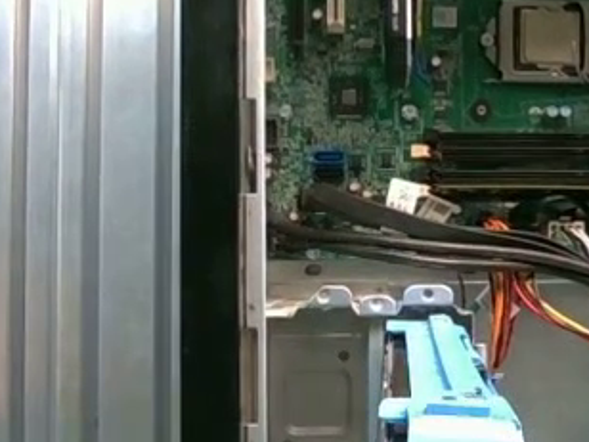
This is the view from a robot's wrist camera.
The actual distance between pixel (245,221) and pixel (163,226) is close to 18.3 centimetres.
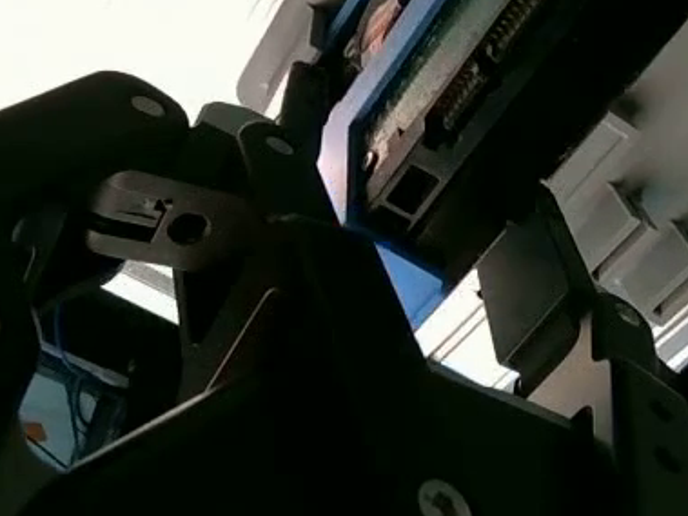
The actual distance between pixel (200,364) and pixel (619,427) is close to 5.7 centimetres.
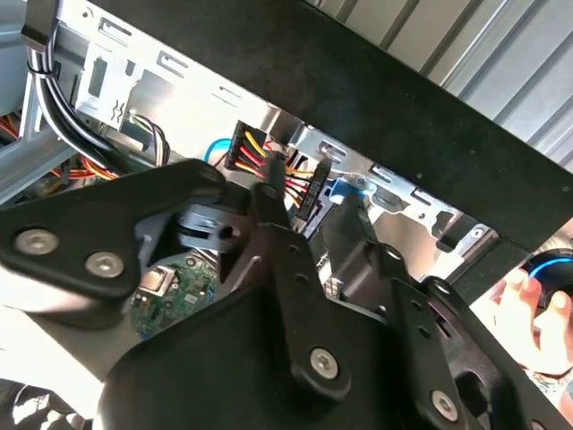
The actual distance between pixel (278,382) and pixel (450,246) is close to 12.8 centimetres.
